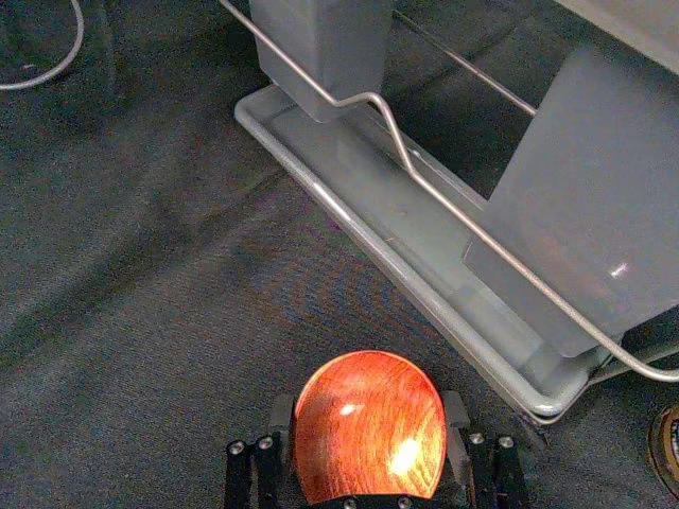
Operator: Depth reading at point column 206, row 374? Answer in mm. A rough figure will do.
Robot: 195 mm
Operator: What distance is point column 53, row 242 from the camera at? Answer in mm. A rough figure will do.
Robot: 226 mm
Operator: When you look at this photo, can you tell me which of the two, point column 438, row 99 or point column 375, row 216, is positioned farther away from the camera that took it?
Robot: point column 438, row 99
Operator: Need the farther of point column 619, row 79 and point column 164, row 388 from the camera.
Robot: point column 164, row 388
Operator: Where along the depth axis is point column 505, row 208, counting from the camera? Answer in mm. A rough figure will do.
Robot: 141 mm
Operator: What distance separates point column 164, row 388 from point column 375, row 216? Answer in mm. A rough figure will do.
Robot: 132 mm
